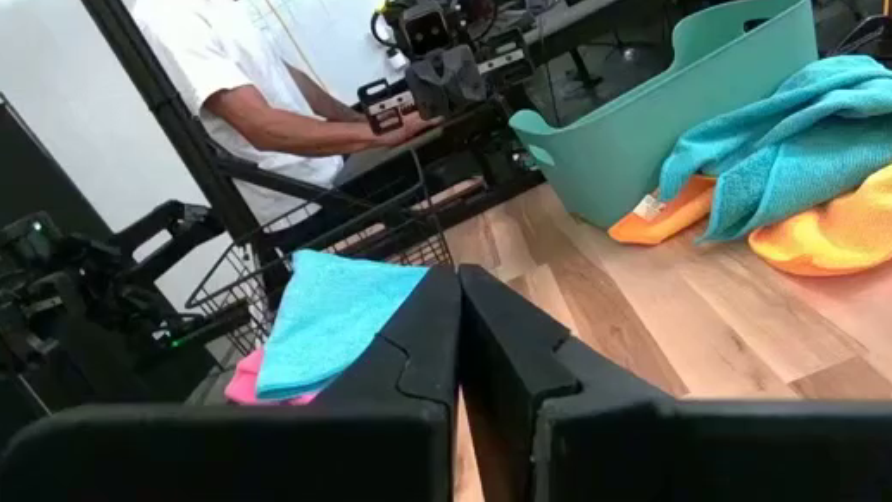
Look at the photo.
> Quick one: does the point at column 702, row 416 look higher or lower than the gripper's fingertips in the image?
lower
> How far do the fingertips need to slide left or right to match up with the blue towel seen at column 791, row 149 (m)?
0.274 to the right
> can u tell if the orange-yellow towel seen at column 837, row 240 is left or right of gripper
right
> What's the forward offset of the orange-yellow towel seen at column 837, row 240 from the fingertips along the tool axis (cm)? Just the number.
23.3
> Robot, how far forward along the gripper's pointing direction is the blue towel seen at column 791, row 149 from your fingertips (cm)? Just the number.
30.4
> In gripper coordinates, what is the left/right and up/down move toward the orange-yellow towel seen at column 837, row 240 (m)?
0.270 to the right; 0.101 down
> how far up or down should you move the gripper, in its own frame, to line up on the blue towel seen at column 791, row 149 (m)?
0.059 down
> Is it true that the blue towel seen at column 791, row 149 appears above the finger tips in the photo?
yes
